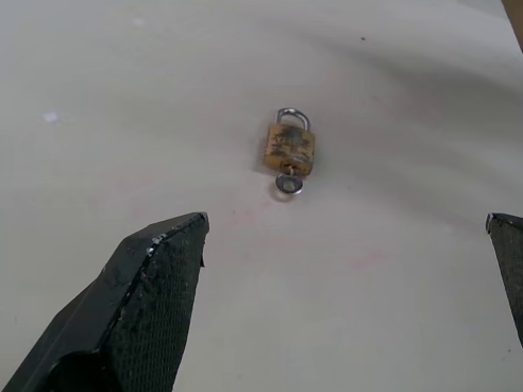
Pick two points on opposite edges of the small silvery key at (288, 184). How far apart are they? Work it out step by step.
Real span ~ 1.2 cm
Endpoints: (275, 184), (302, 184)
Apparent span = 302 - 275 = 27 px
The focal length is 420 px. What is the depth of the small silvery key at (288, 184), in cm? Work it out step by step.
Depth = focal length * real span / apparent span = 420 * 1.2 / 27 = 18.7 cm
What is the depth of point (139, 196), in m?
0.15
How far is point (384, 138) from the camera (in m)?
0.22
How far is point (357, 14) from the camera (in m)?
0.31
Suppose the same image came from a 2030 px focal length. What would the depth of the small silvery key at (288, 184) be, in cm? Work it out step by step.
Depth = focal length * real span / apparent span = 2030 * 1.2 / 27 = 90.2 cm
